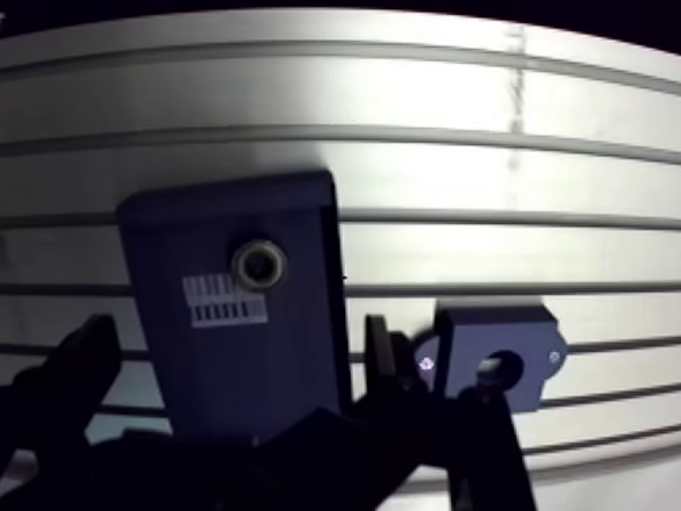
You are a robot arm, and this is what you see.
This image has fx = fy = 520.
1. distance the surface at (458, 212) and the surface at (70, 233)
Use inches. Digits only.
9.9
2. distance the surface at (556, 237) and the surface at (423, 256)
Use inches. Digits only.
3.7
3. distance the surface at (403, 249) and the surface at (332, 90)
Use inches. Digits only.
4.2
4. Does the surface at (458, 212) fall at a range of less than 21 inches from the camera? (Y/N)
Y
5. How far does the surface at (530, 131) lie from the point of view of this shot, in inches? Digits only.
11.9
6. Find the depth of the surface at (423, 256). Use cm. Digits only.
32.8
